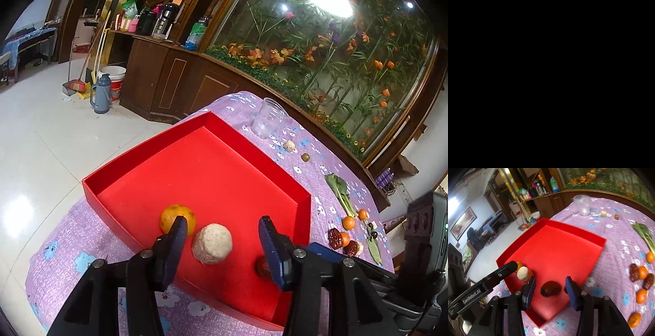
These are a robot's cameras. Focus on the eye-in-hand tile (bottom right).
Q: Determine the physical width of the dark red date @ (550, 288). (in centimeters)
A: Around 4.4 centimeters
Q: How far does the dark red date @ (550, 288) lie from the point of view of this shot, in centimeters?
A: Around 14.6 centimeters
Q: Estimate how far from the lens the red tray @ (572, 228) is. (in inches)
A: Around 8.4 inches
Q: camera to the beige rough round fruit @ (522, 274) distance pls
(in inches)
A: Around 6.5 inches
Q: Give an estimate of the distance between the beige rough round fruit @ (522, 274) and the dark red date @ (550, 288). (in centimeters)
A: Around 6.9 centimeters
